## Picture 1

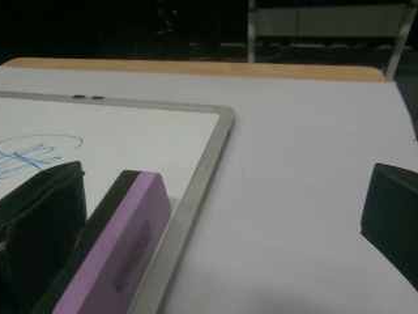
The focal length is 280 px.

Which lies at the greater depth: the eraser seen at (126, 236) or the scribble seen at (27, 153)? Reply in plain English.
For the eraser seen at (126, 236) versus the scribble seen at (27, 153), the deeper object is the scribble.

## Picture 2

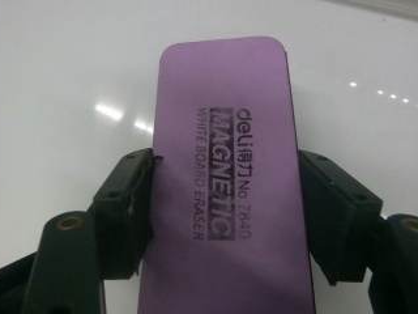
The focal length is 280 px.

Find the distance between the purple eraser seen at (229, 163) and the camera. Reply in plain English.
Along the camera's viewing axis, the purple eraser seen at (229, 163) is 8.6 cm out.

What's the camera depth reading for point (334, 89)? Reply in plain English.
From where the picture was taken, point (334, 89) is about 15.8 cm away.

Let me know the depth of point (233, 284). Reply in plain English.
The camera's distance to point (233, 284) comes out to 7.6 cm.

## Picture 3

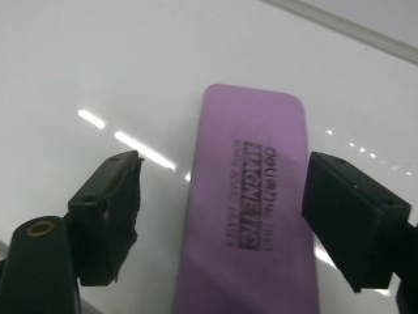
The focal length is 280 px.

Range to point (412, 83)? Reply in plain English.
Looking through the camera, point (412, 83) is about 20.5 cm away.

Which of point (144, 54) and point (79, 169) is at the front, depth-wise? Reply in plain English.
Between point (144, 54) and point (79, 169), the lens is nearest to point (79, 169).

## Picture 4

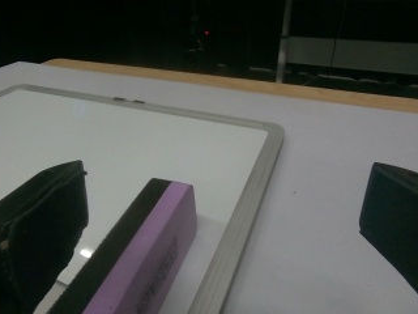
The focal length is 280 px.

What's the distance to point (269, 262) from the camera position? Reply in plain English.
The estimated depth of point (269, 262) from the camera is 19.9 cm.

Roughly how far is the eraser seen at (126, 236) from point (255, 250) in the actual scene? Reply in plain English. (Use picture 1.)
The eraser seen at (126, 236) and point (255, 250) sit about 9.6 cm from each other.

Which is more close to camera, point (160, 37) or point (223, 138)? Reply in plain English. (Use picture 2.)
For point (160, 37) versus point (223, 138), closer to the camera is point (223, 138).

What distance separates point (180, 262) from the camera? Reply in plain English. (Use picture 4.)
The range from the camera to point (180, 262) is 19.0 cm.

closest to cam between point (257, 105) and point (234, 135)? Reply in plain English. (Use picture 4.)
Between point (257, 105) and point (234, 135), the one more in the foreground is point (234, 135).

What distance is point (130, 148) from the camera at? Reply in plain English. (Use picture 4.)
Judging by eye, point (130, 148) is 30.7 cm from the camera.

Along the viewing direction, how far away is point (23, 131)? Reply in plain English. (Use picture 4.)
In camera coordinates, point (23, 131) has a depth of 34.3 cm.

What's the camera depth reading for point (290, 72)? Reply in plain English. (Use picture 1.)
The range from the camera to point (290, 72) is 46.7 cm.

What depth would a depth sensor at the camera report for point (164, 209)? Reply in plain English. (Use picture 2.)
The camera's distance to point (164, 209) comes out to 8.4 cm.

